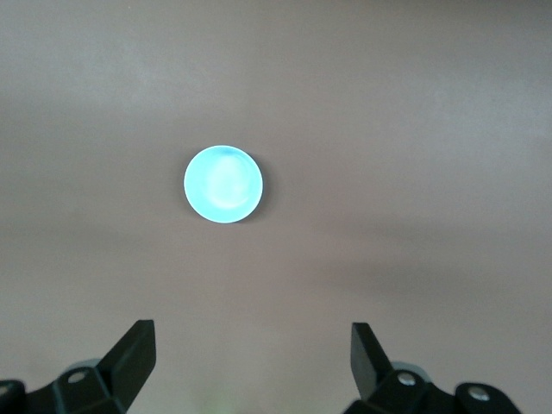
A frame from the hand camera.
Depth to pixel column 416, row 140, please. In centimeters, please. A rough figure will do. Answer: 54 cm
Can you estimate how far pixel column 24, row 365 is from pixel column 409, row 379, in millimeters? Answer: 773 mm
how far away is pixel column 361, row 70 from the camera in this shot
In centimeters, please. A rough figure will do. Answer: 51 cm
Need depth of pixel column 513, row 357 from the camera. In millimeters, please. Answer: 622 mm
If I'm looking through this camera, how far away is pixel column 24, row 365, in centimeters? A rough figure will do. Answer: 62 cm
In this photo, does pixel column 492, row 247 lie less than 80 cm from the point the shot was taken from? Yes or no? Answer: yes
